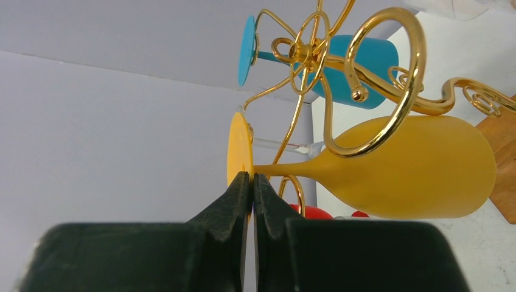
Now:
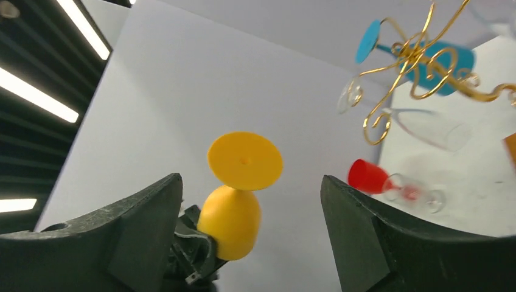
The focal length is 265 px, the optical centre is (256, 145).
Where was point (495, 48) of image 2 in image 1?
[400, 42]
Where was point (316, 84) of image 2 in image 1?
[221, 117]
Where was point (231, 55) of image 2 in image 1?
[99, 103]
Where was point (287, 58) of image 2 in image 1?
[178, 93]
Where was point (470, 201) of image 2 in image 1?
hidden
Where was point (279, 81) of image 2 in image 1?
[173, 124]
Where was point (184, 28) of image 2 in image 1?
[18, 79]
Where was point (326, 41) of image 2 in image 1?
[218, 64]
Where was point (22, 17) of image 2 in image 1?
out of view
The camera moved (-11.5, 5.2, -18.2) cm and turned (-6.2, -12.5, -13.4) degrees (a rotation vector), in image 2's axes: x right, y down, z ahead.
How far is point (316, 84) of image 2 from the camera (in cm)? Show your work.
Same point in image 1: (221, 117)
Lens distortion: small
Without the rotation = (221, 117) rotated by (6.2, 12.5, 13.4) degrees = (289, 87)
Shift in x = 289 - 316 = -27 px
Pixels from centre = 289 - 256 = 33 px
Depth = (focal length * move right - pixels from centre * move ahead) / shift = (265 * (-11.5) - 33 * (-18.2)) / (-27) = (-3047.5 - (-600.6)) / (-27) = -2446.9 / (-27) = 90.6 cm
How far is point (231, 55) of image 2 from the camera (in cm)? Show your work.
Same point in image 1: (99, 103)
Lens distortion: small
Without the rotation = (99, 103) rotated by (6.2, 12.5, 13.4) degrees = (181, 52)
Shift in x = 181 - 231 = -50 px
Pixels from centre = 181 - 256 = -75 px
Depth = (focal length * move right - pixels from centre * move ahead) / shift = (265 * (-11.5) - (-75) * (-18.2)) / (-50) = (-3047.5 - 1365) / (-50) = -4412.5 / (-50) = 88.2 cm
